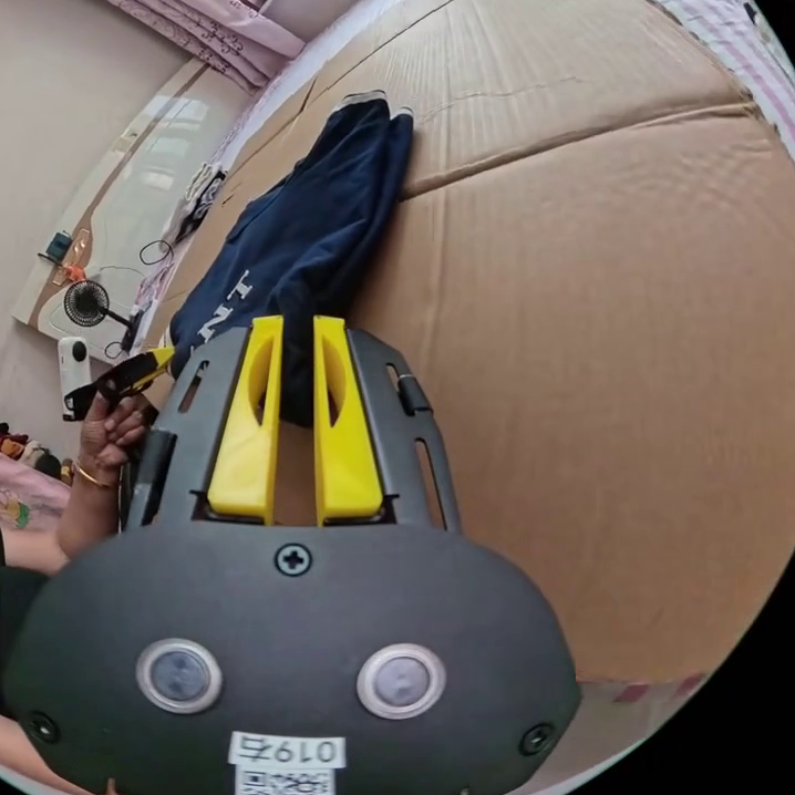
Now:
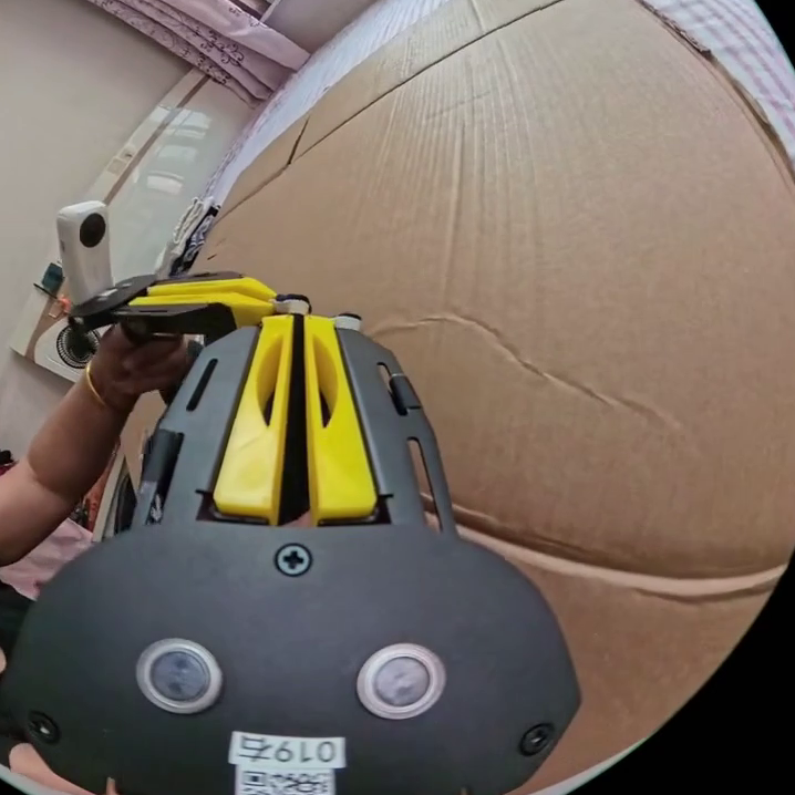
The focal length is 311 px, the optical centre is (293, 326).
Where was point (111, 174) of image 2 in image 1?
[116, 152]
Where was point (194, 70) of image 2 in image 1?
[194, 59]
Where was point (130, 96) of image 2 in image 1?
[132, 83]
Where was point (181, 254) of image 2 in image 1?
[191, 211]
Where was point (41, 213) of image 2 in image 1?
[47, 188]
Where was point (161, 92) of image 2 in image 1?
[162, 80]
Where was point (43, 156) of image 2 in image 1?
[49, 136]
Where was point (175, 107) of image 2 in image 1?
[175, 95]
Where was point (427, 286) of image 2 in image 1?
[429, 106]
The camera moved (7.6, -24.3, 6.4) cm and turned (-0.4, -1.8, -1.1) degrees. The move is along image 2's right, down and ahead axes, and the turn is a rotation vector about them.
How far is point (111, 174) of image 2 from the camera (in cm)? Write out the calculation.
In image 1: (116, 152)
Lens distortion: too large to triangulate
Estimated depth ≈ 188.1 cm
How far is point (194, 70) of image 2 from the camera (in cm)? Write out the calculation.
In image 1: (194, 59)
Lens distortion: too large to triangulate
Estimated depth ≈ 215.5 cm
